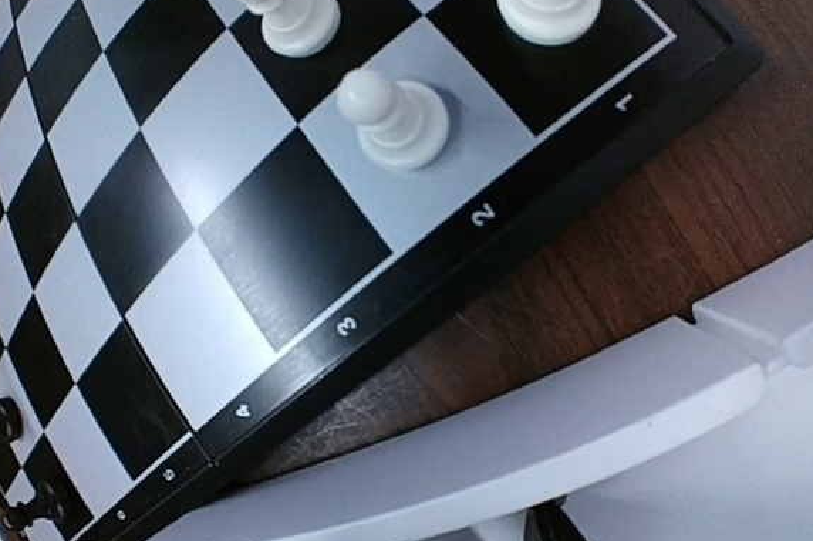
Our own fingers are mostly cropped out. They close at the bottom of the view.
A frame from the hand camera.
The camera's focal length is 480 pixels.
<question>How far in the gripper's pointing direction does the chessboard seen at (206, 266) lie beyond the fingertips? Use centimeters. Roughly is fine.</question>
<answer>2 centimetres</answer>
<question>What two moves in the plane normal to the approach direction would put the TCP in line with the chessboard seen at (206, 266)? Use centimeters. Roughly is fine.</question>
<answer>left by 5 centimetres / up by 5 centimetres</answer>
